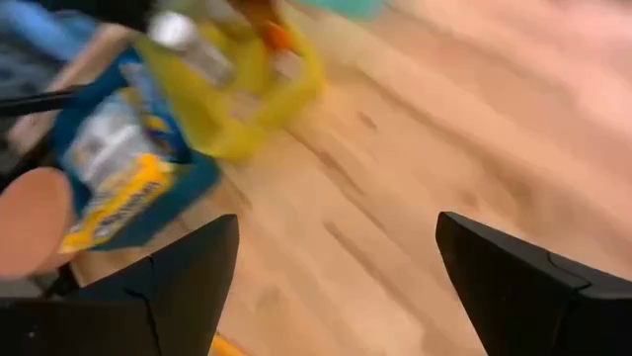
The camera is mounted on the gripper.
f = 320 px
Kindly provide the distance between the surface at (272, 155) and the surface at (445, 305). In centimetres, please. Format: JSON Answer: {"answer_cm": 26.2}
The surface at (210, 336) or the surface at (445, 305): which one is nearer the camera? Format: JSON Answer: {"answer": "surface at (210, 336)"}
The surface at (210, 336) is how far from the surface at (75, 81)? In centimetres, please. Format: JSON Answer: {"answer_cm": 71.4}
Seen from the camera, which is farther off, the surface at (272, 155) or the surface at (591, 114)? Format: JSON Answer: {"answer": "surface at (272, 155)"}
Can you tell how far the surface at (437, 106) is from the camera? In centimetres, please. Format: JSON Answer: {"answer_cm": 36.6}
